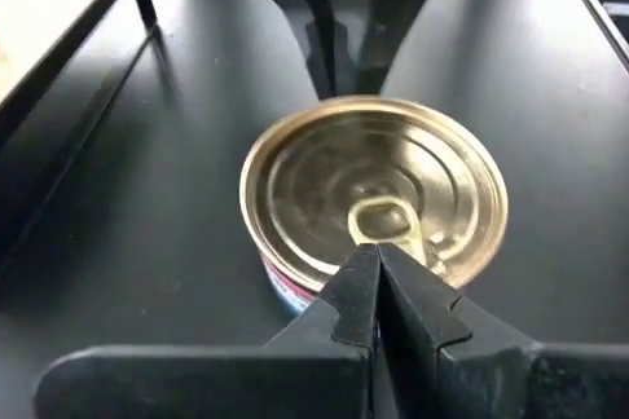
The range from the camera to the gold-lid can at [375, 194] is 5 inches.
